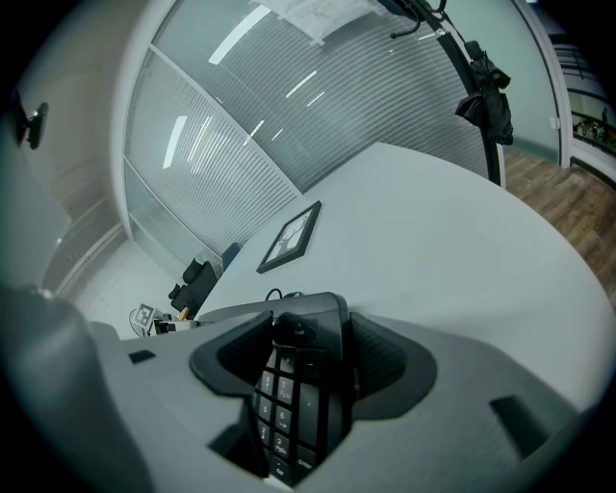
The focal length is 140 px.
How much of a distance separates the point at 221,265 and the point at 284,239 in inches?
55.33

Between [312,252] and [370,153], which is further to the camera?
[370,153]

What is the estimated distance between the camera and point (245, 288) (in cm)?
34.2

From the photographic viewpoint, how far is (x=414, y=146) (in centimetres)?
49.8

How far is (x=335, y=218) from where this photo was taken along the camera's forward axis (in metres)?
0.277

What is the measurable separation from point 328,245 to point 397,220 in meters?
0.105

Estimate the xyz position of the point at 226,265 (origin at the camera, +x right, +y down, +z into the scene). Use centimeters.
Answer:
(-64.4, 19.2, 105.0)

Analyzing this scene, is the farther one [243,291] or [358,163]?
[358,163]

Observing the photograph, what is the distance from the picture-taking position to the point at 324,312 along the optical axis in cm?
9.7

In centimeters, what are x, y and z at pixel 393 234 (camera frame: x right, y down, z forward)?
(9.4, -0.7, 14.7)

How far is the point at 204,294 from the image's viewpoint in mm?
1381

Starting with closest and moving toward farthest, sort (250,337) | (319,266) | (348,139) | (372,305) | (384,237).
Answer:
(250,337) → (372,305) → (384,237) → (319,266) → (348,139)

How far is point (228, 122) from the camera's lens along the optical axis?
0.576 metres

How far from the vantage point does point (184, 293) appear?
2.189 m

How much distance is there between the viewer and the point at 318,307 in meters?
0.100

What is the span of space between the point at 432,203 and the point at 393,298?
116 mm

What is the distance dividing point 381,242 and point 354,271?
0.145 ft
